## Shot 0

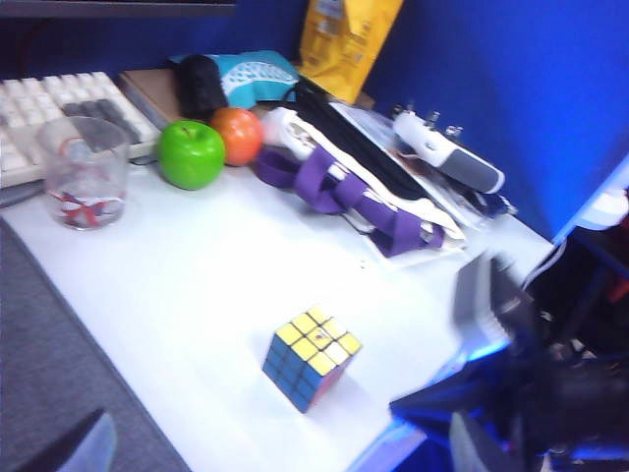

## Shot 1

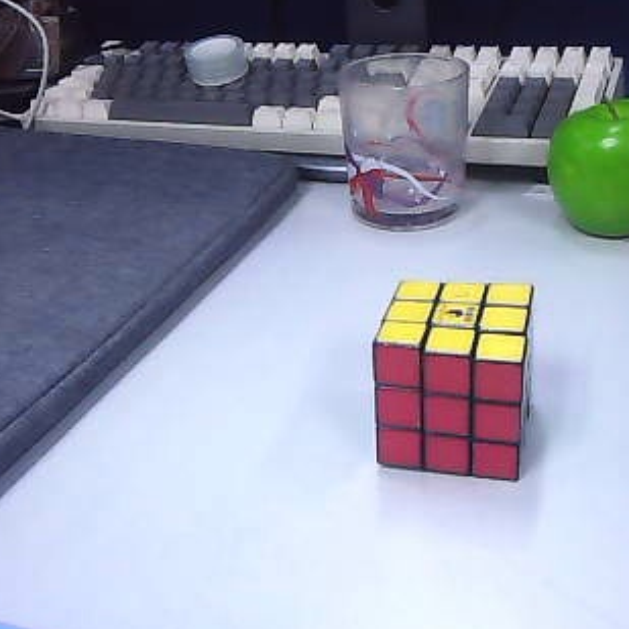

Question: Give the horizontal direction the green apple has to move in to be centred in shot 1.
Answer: left

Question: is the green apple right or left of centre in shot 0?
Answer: left

